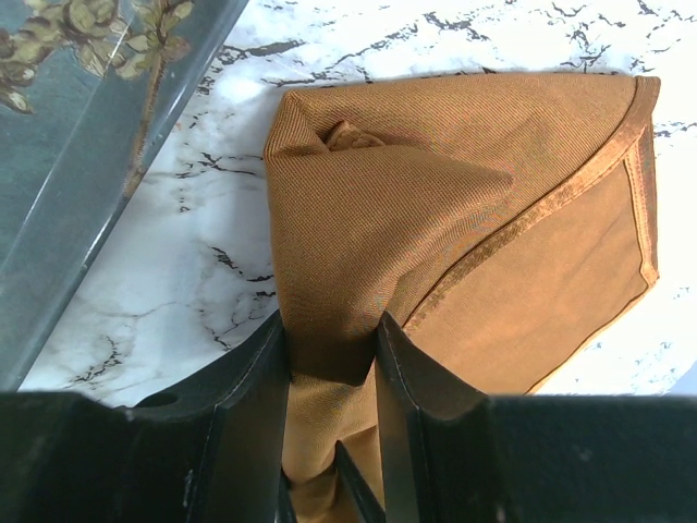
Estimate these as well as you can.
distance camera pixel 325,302 0.127 meters
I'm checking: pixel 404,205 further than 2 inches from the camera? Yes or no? Yes
